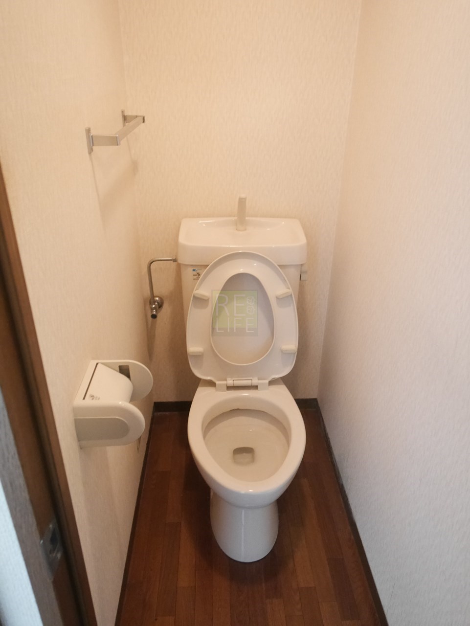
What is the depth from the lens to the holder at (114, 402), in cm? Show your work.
Opposite edges: (112, 360), (112, 446)
Actual span across the view ≈ 18.3 cm
Apparent span = 446 - 360 = 86 px
Focal length ≈ 470 px
Distance = focal length · actual span / apparent span = 470 · 18.3 / 86 = 100.0 cm
